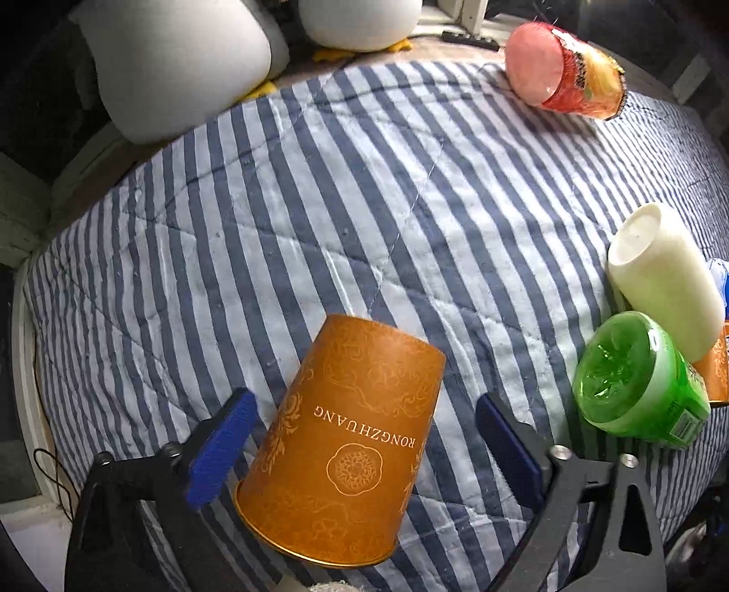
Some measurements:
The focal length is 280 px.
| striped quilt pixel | (365, 205) |
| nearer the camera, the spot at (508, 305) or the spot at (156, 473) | The spot at (156, 473) |
